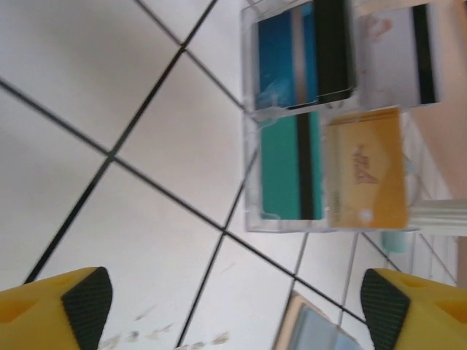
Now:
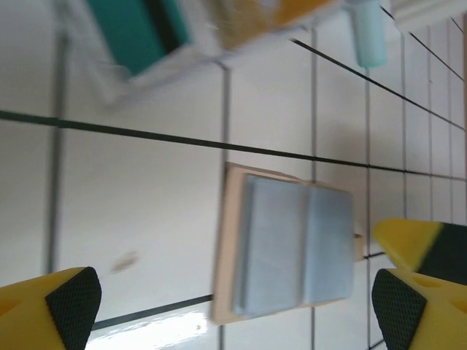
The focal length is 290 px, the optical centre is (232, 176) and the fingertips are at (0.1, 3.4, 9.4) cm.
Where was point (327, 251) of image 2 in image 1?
out of view
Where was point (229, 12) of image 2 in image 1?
[340, 209]
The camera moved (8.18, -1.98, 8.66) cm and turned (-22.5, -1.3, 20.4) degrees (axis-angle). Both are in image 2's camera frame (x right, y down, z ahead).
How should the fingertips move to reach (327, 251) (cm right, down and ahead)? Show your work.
Match in image 1: out of view, so can't triangulate
Depth ≈ 25.6 cm
Right of the camera = (x - centre x) · depth / focal length = (327 - 232) · 25.6 / 290 = 8.4 cm
Down from the camera = (y - centre y) · depth / focal length = (251 - 176) · 25.6 / 290 = 6.6 cm
Offset = (right, down, depth) - fingertips = (8.4, 6.6, 25.6) - (0.1, 3.4, 9.4) = (8.3, 3.2, 16.2) cm
Between the fingers? no
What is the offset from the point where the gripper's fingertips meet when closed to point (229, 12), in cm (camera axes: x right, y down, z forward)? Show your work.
Match in image 1: (340, 209)
Lens distortion: small
Corrected for the turn = (340, 209) rotated by (22.5, 1.3, -20.4) degrees = (338, 50)
Parallax in x = 338 - 229 = 109 px
Pixels from centre = 338 - 232 = 106 px
Depth = (focal length · move right - pixels from centre · move ahead) / parallax = (290 · 8.18 - 106 · 8.66) / 109 = (2372.2 - 917.96) / 109 = 1454.24 / 109 = 13.3 cm
Right of the camera = (x - centre x) · depth / focal length = (229 - 232) · 13.3 / 290 = -0.1 cm
Down from the camera = (y - centre y) · depth / focal length = (12 - 176) · 13.3 / 290 = -7.5 cm
Offset = (right, down, depth) - fingertips = (-0.1, -7.5, 13.3) - (0.1, 3.4, 9.4) = (-0.2, -10.9, 3.9) cm
Between the fingers? no
